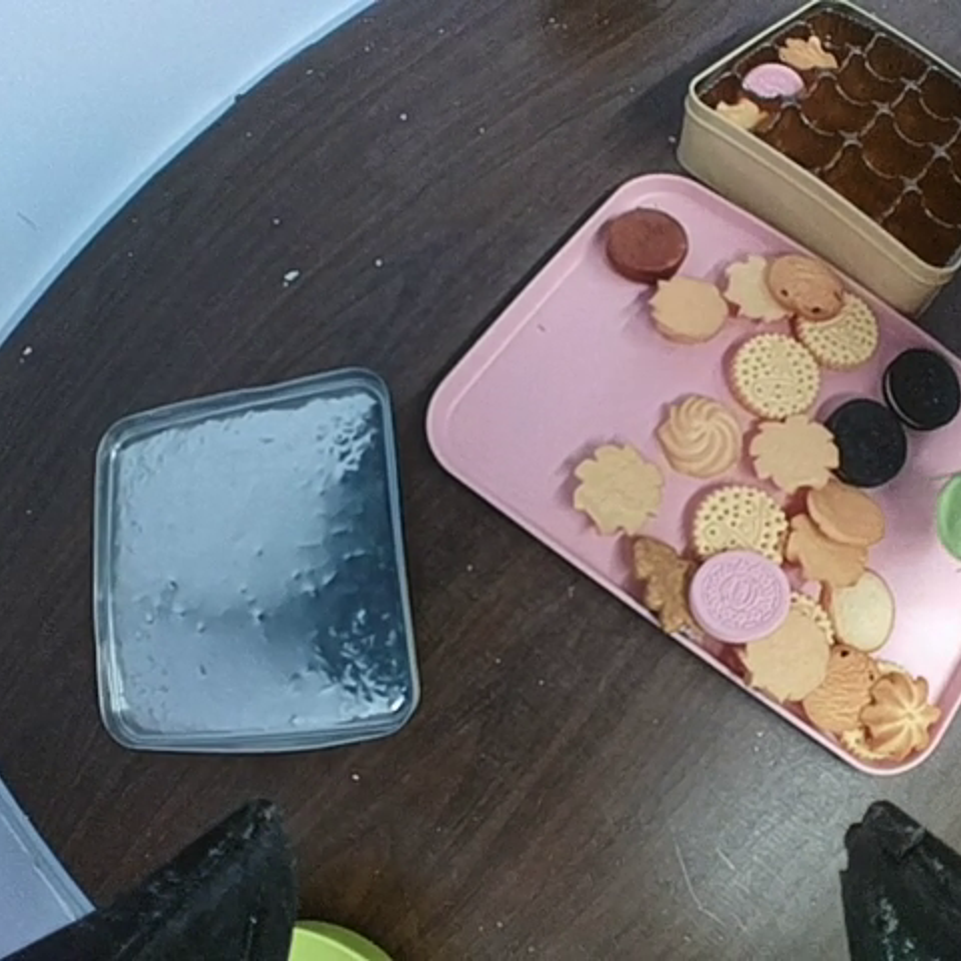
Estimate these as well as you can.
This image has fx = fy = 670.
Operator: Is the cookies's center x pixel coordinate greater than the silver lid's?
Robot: yes
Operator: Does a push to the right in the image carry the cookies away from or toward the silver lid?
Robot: away from
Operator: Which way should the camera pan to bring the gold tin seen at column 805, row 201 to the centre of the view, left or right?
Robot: right
